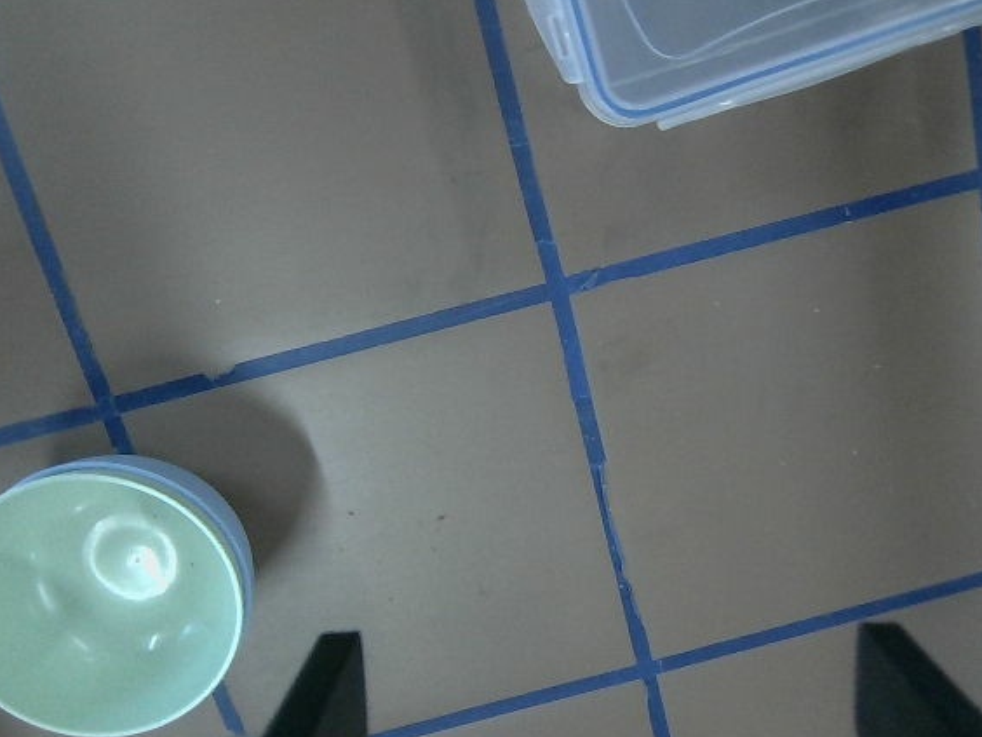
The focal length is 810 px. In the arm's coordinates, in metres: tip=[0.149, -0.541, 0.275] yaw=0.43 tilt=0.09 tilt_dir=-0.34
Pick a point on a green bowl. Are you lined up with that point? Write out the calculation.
Green bowl: at (114, 589)
Where the gripper would land: (533, 369)
Gap right in the picture: about -0.230 m
Gap up in the picture: about -0.112 m
Picture right, in the arm's axes = (cos(yaw), sin(yaw)) = (cos(0.43), sin(0.43)) = (0.909, 0.417)
Picture up, in the arm's axes = (-sin(yaw), cos(yaw)) = (-0.417, 0.909)
Move = gap right * picture right + gap up * picture up = -0.230 * (0.909, 0.417) + (-0.112) * (-0.417, 0.909) = (-0.162, -0.198) m
Goal = tip + move = (0.149, -0.541) + (-0.162, -0.198) = (-0.013, -0.739) m
Length of the move = sqrt((-0.162)^2 + (-0.198)^2) = 0.256 m
Lined up (within 0.02 m)? 0.256 >= 0.02, so no
